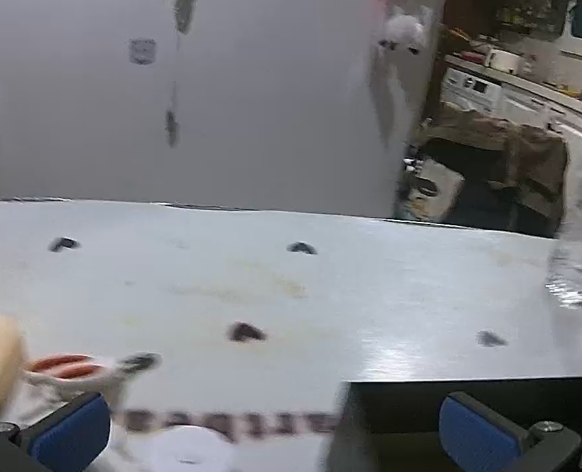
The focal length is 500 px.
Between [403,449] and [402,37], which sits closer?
[403,449]

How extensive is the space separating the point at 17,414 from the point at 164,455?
0.11m

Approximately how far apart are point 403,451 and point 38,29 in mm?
1093

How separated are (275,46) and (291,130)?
20.3 cm

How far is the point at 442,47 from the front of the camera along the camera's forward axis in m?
3.11

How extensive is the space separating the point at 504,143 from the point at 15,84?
1170 mm

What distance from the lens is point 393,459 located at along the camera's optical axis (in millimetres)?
294

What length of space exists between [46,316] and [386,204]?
1.03 m

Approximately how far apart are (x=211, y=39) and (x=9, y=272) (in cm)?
78.1

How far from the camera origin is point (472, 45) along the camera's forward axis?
2901 millimetres

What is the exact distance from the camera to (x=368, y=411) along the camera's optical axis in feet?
0.91

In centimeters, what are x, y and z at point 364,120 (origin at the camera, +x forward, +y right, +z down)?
(118.4, 17.8, -28.0)

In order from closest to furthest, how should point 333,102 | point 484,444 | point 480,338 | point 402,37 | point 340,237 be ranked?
point 484,444 → point 480,338 → point 340,237 → point 402,37 → point 333,102

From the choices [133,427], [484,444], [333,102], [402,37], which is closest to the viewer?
[484,444]

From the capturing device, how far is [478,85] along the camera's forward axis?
2.68 m

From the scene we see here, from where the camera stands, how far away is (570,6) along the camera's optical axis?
7.922ft

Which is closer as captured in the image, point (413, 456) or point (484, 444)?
point (484, 444)

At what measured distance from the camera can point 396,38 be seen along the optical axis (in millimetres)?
1060

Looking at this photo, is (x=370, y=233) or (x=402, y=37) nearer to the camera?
(x=370, y=233)

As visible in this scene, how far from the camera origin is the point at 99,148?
109.7cm

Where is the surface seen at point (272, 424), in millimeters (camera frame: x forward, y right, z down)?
(316, -12, 124)

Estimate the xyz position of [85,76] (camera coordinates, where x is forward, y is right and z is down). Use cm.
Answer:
(102.4, -45.5, -36.6)

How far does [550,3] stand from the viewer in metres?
2.58
